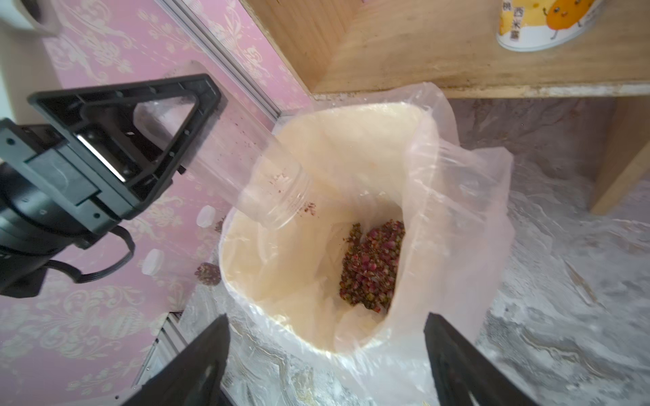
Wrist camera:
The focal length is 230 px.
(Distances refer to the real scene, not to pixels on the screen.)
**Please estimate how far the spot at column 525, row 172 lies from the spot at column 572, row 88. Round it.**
22 centimetres

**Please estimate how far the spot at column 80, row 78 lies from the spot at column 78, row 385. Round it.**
69 centimetres

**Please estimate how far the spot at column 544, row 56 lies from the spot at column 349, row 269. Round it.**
36 centimetres

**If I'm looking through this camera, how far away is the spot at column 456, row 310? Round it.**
14 centimetres

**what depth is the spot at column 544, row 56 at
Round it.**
21 centimetres

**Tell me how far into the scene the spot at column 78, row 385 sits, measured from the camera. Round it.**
57 centimetres

